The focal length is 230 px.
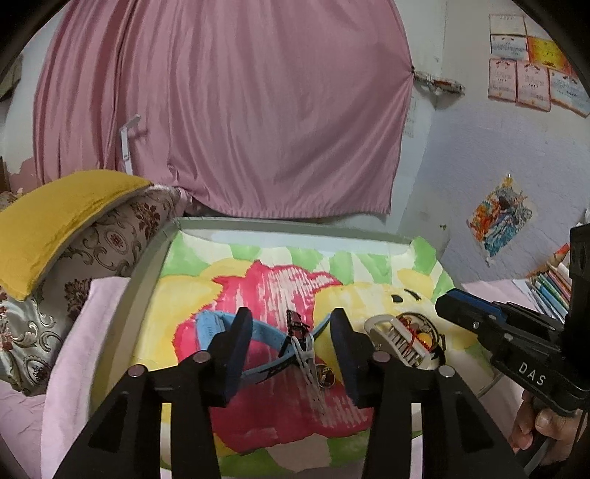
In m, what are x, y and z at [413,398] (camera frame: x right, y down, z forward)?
(0.043, 0.050, 0.060)

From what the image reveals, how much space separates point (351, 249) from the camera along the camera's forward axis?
0.310m

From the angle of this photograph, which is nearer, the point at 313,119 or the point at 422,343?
the point at 422,343

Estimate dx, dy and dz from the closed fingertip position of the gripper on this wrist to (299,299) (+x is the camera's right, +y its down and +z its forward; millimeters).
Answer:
(8, 7, 86)

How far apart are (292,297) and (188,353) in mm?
110

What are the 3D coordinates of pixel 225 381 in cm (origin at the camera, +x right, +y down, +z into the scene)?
(-2.3, 4.3, 6.9)

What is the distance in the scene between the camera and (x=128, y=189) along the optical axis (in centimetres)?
52.4

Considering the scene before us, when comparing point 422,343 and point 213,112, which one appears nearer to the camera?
point 422,343

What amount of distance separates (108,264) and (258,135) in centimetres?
94.1

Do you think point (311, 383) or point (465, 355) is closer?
point (311, 383)

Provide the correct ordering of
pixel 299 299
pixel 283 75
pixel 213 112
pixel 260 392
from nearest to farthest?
pixel 260 392 → pixel 299 299 → pixel 283 75 → pixel 213 112

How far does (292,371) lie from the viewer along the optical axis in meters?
0.150

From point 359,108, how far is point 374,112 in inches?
3.84

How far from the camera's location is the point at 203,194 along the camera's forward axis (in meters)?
1.152

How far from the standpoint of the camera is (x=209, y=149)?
1.043 meters

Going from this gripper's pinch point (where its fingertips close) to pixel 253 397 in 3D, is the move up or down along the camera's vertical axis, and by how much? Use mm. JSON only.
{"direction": "down", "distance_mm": 58}

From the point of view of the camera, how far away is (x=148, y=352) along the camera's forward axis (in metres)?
0.136

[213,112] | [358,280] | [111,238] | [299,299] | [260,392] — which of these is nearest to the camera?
[260,392]

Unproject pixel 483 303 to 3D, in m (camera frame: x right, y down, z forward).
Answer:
(0.150, 0.036, 0.127)

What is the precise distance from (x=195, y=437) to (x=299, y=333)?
108 mm

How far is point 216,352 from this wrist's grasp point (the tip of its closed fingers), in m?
0.059

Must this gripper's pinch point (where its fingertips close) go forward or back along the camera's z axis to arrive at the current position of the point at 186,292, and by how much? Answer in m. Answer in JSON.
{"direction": "forward", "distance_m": 0.066}

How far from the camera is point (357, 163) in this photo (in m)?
1.164

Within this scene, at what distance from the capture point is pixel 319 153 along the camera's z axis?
1128mm

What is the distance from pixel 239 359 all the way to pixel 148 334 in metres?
0.113

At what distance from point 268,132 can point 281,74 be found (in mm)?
325

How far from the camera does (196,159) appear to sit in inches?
41.77
